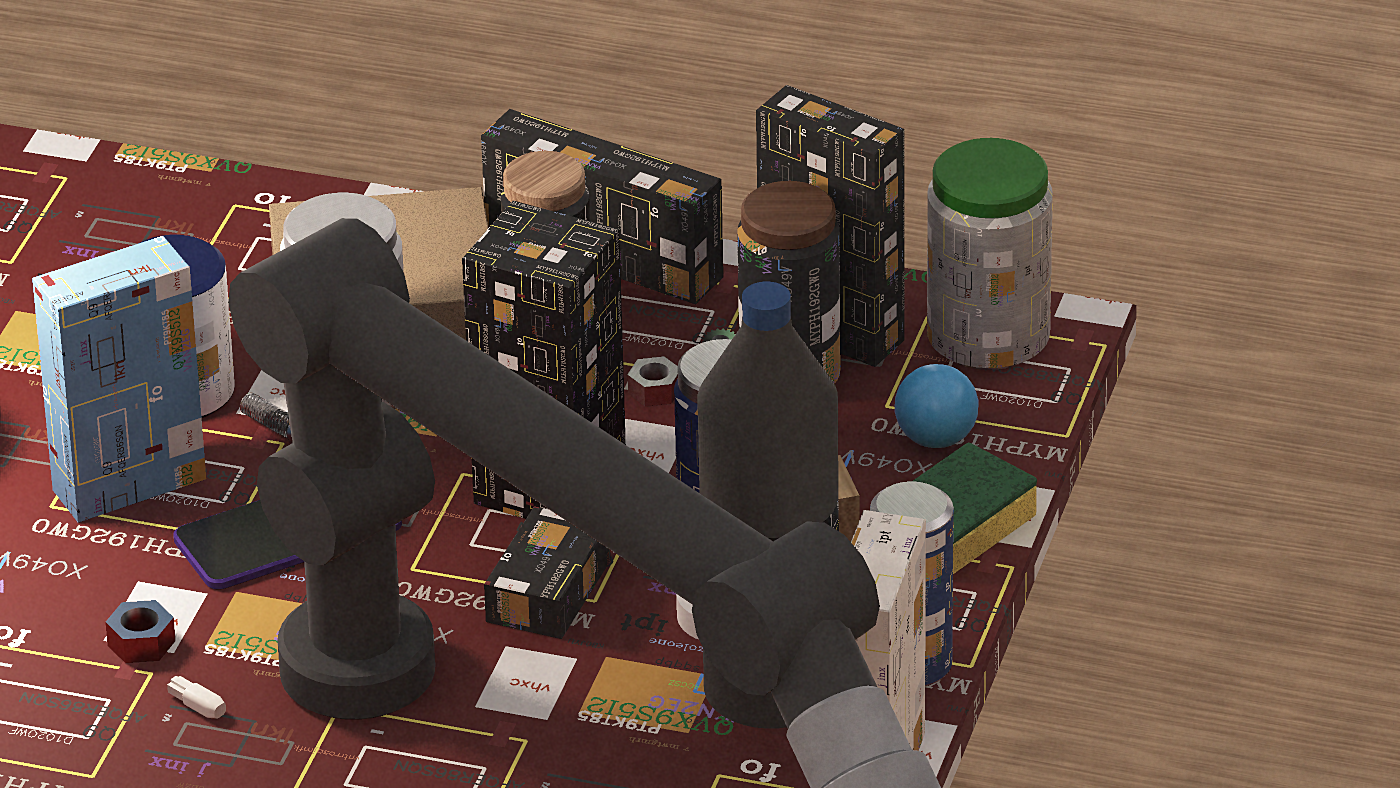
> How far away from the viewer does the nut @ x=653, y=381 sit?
About 4.51 metres
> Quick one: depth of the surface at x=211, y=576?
About 4.36 metres
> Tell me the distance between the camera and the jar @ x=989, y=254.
About 4.48 metres
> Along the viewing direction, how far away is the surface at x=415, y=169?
About 6.30 metres
